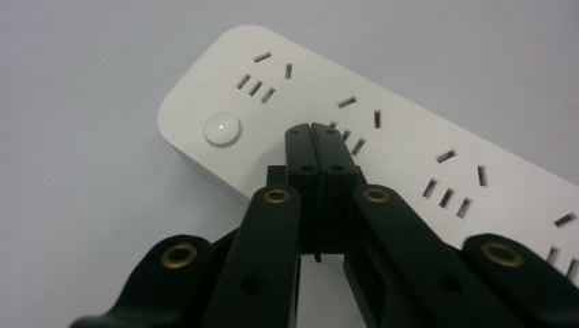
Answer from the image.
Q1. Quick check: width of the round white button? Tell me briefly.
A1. Roughly 1.4 centimeters.

